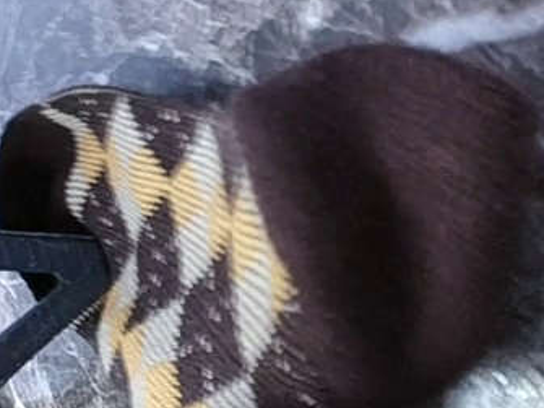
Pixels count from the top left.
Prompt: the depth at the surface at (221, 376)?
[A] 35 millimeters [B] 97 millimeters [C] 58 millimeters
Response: B

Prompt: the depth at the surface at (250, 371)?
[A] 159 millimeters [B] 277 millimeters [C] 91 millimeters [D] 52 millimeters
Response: C

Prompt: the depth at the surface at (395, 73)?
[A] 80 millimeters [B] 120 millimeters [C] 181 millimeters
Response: A

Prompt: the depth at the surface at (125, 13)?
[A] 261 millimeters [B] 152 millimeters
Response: B

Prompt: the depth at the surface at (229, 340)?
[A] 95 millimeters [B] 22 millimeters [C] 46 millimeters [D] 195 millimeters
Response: A

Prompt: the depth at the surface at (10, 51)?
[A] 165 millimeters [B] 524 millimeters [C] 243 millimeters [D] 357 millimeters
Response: C

